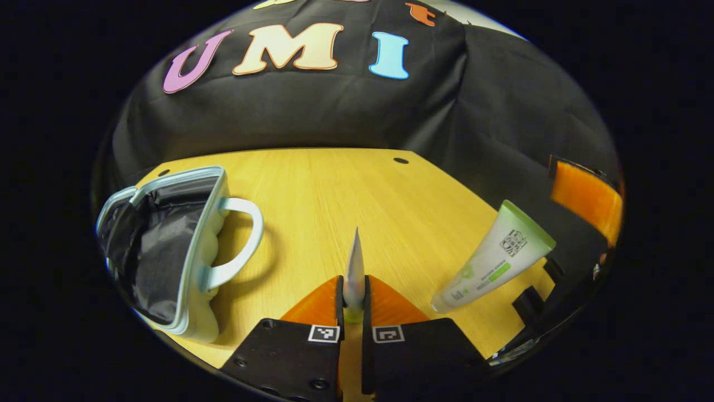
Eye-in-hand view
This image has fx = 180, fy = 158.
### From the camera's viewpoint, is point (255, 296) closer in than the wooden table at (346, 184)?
Yes

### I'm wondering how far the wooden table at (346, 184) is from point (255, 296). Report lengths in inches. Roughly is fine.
About 11 in

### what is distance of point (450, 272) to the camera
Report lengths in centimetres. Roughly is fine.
About 20 cm

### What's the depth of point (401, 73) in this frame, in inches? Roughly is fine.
About 18 in

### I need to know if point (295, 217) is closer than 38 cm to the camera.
Yes

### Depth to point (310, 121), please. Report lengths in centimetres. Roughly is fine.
About 50 cm

